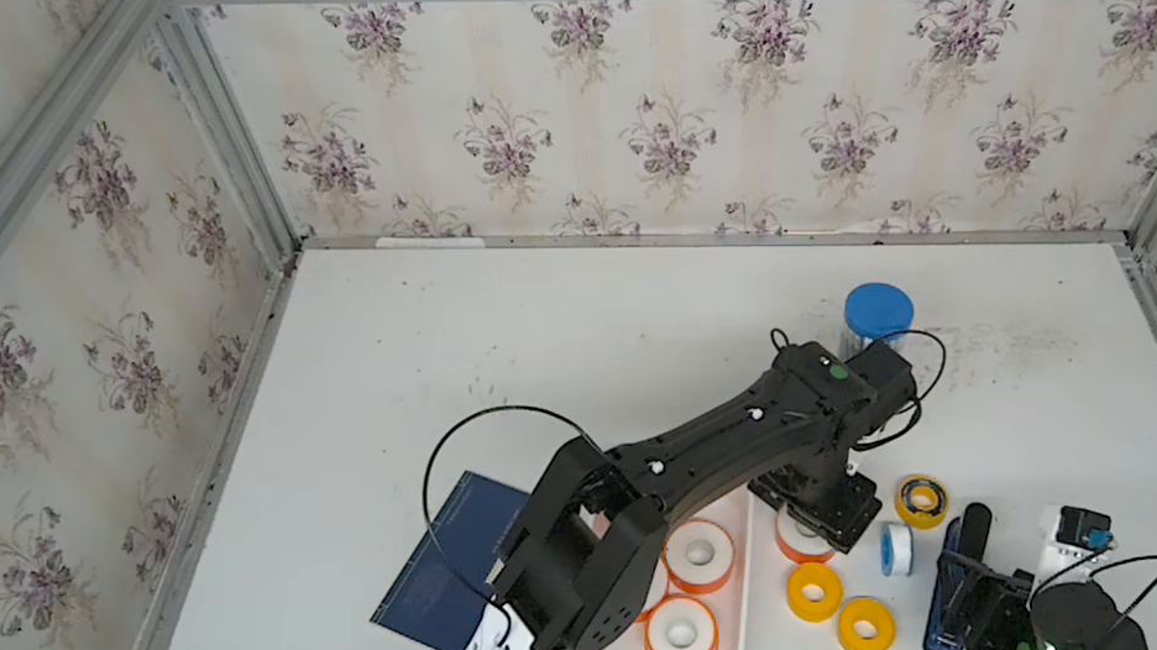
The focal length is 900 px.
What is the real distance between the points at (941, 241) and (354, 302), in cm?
80.8
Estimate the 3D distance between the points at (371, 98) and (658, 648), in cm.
72.2
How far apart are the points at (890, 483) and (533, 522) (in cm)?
50.6
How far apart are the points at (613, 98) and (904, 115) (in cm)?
36.5
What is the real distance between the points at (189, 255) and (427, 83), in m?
0.342
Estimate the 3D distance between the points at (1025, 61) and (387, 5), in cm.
74.7
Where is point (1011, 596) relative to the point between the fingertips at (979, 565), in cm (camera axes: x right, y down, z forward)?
-1.0, -0.5, -11.0
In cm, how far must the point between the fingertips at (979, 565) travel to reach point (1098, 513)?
14.6
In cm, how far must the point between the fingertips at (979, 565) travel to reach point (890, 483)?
17.7
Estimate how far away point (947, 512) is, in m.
0.964
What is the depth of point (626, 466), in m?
0.606
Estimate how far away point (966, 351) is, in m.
1.120
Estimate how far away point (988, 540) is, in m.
0.944
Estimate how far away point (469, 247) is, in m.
1.254
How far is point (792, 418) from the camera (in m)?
0.675
